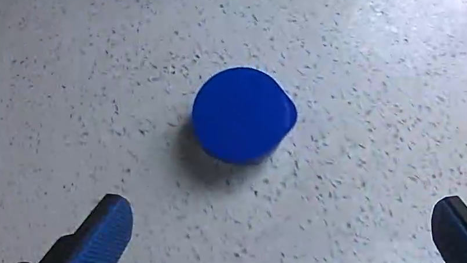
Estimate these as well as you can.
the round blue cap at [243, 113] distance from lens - 6.5 in
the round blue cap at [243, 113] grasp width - 1.9 in
